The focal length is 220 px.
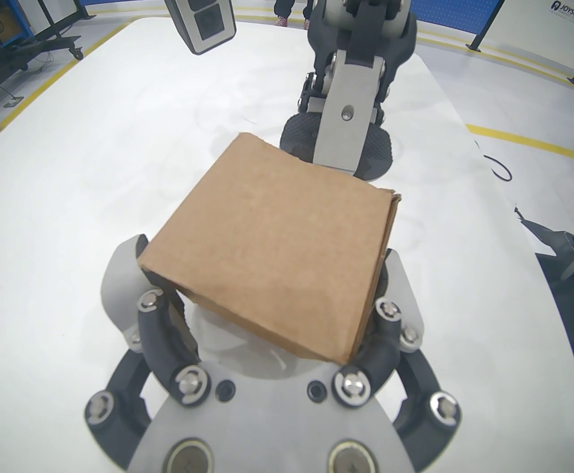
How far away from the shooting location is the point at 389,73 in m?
0.10

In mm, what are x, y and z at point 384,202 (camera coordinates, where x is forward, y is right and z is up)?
(100, 52, 18)

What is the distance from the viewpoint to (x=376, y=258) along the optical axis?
88 millimetres

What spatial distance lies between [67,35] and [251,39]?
3.24m

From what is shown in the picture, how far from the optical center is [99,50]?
1.073 ft

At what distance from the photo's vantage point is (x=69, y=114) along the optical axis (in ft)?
0.79

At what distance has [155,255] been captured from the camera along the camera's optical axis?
80 millimetres

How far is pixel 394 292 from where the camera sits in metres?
0.09

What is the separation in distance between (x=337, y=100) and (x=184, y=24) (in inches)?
4.34

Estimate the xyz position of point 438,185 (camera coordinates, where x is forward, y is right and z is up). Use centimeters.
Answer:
(22.5, 17.8, 5.9)

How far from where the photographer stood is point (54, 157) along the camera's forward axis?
205 mm

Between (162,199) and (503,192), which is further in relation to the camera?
(503,192)

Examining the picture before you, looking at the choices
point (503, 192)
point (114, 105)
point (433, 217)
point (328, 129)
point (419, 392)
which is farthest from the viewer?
point (114, 105)

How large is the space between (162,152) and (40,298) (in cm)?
16.2

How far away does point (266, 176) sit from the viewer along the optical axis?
0.326ft

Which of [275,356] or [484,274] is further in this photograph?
[484,274]

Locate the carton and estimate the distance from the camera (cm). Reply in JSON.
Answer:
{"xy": [273, 251], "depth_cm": 8.2}

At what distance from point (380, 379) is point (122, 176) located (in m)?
0.24
